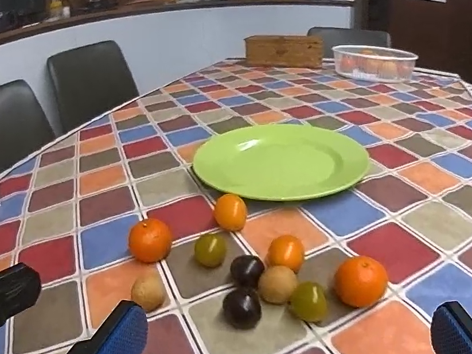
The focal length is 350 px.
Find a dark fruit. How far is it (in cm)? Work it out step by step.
Position in the image: (242, 307)
Edges: (242, 287), (242, 329)
Size in the image = 329 - 287 = 42 px
Actual size ~ 2.9 cm
Depth = focal length * actual size / size in the image = 350 * 2.9 / 42 = 24.2 cm
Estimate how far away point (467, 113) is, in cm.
71.0
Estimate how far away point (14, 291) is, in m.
0.102
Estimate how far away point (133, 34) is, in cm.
137.6
